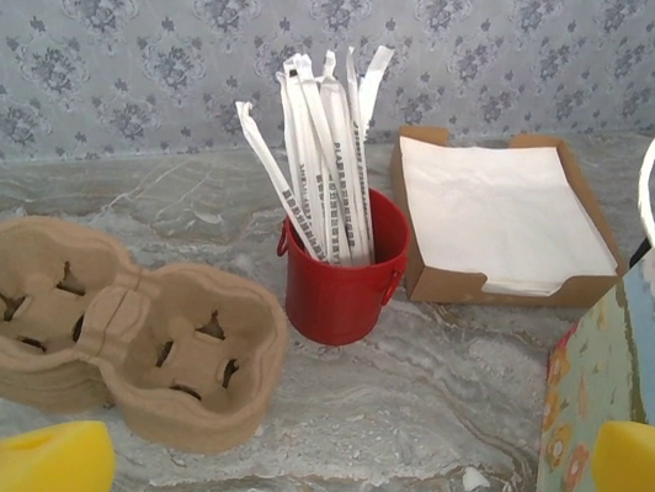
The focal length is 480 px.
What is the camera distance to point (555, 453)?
370mm

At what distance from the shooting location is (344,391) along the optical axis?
0.415m

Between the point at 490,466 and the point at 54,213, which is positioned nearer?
the point at 490,466

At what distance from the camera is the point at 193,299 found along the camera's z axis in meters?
0.340

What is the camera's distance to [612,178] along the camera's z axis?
0.636 meters

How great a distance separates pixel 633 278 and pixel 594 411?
102 mm

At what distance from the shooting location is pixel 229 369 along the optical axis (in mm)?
338

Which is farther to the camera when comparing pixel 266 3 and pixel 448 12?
pixel 448 12

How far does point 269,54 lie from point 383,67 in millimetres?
208

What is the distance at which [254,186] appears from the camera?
0.563m

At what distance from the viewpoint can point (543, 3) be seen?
1.811 ft

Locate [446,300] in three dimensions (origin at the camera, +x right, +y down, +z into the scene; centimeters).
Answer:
(11.8, 5.4, 47.6)

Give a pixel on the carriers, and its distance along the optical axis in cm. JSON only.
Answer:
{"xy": [106, 333], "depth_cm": 29.4}

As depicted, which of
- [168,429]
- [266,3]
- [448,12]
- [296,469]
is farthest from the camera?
[448,12]

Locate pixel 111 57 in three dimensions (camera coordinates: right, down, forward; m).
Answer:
(-0.219, -0.191, 0.503)

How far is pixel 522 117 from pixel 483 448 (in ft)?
1.563

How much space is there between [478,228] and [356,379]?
0.201 m

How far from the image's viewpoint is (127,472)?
35.9 centimetres
